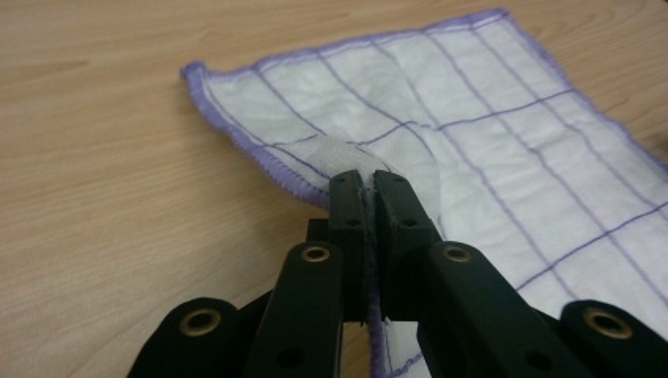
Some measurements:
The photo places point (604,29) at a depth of 31.8 cm.
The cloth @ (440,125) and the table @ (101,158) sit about 18.3 cm from each other.
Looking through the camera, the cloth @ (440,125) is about 20.9 cm away.
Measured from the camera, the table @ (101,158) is 16.0 cm away.
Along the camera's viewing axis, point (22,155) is 15.4 cm out.
